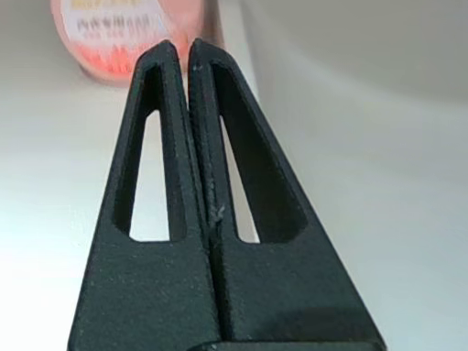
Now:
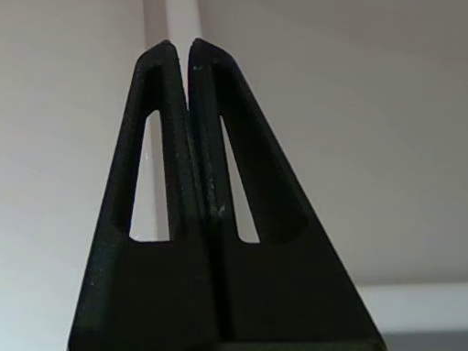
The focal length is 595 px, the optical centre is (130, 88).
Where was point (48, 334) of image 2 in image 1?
out of view
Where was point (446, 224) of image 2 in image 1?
out of view
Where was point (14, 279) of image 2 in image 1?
out of view
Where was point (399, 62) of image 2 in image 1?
out of view
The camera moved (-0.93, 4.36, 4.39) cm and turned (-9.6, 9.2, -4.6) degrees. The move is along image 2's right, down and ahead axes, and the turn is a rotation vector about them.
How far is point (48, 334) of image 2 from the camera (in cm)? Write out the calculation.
In image 1: out of view, so can't triangulate
Depth by eye ≈ 27.0 cm
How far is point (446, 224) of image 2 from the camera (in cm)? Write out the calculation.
In image 1: out of view, so can't triangulate
Depth by eye ≈ 35.0 cm
